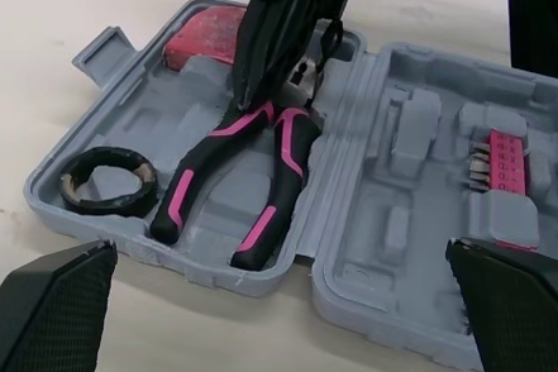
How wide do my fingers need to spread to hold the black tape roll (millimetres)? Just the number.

42

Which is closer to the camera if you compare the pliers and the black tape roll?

black tape roll

